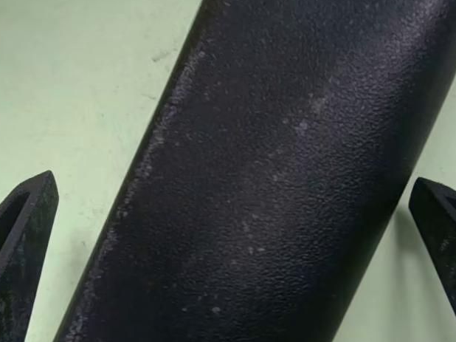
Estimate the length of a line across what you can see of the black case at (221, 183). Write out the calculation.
Physical size ≈ 6.6 cm
Endpoints: (139, 148), (374, 248)
Size in the image = √((374 − 139)² + (248 − 148)²) = 255 px
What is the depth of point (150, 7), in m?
0.166
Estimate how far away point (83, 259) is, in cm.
16.9
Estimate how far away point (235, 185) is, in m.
0.114
